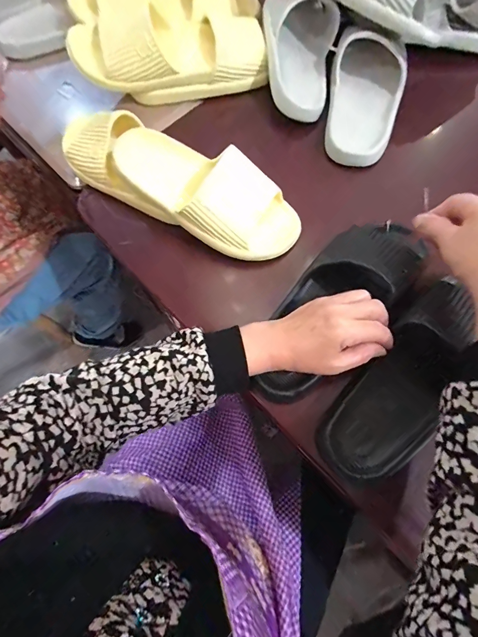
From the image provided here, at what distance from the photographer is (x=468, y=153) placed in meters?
0.693

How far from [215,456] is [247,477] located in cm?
6.3

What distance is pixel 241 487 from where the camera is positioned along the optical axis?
1.871 feet

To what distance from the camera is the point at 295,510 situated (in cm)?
55.5

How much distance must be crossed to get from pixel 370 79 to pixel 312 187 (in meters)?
0.168

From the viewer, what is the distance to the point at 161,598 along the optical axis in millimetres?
247

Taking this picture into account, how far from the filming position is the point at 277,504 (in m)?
0.560

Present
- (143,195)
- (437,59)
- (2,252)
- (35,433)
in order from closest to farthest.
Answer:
(35,433) → (143,195) → (437,59) → (2,252)

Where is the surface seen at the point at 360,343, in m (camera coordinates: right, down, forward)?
(0.120, 0.025, 0.346)

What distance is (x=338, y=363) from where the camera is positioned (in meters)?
0.348

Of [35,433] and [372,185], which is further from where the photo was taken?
[372,185]

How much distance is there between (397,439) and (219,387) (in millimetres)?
188

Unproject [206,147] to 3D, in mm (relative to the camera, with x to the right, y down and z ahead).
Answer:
(-55, -286, 586)

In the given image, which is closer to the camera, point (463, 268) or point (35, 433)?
point (35, 433)

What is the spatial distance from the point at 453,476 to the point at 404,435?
9.1 centimetres

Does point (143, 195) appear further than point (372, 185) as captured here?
No

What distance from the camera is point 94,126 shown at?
478mm

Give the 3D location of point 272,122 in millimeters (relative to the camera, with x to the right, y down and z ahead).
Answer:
(54, -310, 557)

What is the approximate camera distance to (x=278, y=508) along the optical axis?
1.822ft

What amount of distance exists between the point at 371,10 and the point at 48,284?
749mm

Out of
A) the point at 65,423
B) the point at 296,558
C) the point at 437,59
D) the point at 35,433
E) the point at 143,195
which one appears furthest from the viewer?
the point at 437,59

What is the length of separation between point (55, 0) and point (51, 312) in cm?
90.3

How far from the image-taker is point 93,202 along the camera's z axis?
0.531m
